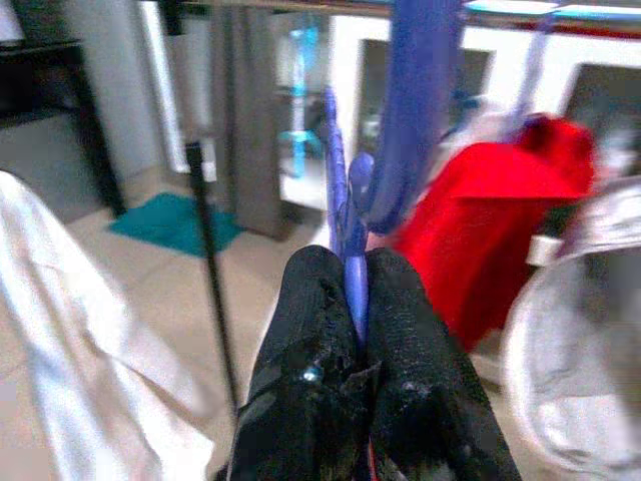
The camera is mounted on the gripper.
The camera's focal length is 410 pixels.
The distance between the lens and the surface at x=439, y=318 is 0.07 metres.
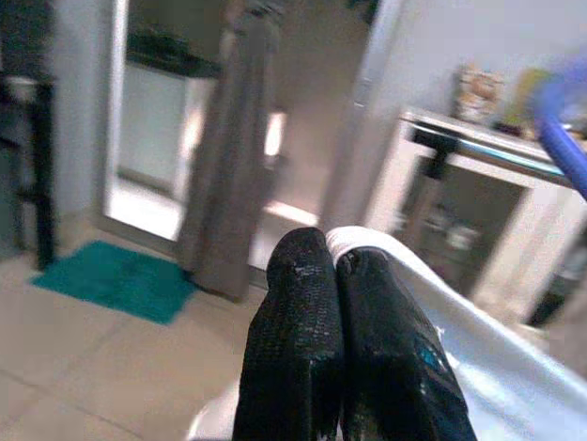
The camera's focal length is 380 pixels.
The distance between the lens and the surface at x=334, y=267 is 0.08 metres.
